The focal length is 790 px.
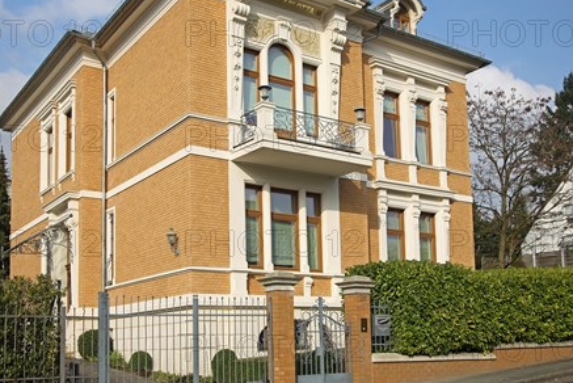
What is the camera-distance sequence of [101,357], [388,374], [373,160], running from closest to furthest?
1. [101,357]
2. [388,374]
3. [373,160]

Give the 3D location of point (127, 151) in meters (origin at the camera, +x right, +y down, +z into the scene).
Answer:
(-4.24, -1.07, 21.26)

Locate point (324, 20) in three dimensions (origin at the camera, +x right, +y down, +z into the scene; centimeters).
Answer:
(101, -457, 2098)

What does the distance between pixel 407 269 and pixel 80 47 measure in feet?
39.0

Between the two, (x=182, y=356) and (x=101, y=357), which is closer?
(x=101, y=357)

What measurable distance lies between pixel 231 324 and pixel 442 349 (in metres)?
4.58

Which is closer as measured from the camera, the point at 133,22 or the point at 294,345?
the point at 294,345

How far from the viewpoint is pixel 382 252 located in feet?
73.3

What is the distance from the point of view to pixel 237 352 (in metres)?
15.9

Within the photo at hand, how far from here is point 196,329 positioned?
13252 millimetres

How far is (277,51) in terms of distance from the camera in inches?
795

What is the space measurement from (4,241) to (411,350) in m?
24.2

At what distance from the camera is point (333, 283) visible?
19854 mm

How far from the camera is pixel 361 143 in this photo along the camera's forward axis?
20.0 metres

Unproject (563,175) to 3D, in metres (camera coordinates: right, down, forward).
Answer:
(11.24, -0.66, 31.75)

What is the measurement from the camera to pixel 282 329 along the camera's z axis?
554 inches

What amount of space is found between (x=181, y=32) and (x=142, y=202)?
445 centimetres

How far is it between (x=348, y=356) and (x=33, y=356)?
240 inches

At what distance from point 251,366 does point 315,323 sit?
2049mm

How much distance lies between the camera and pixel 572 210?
36.1 m

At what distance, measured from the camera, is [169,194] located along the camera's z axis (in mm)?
18704

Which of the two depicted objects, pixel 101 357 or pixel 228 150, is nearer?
pixel 101 357

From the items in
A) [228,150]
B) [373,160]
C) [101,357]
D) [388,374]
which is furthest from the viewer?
[373,160]
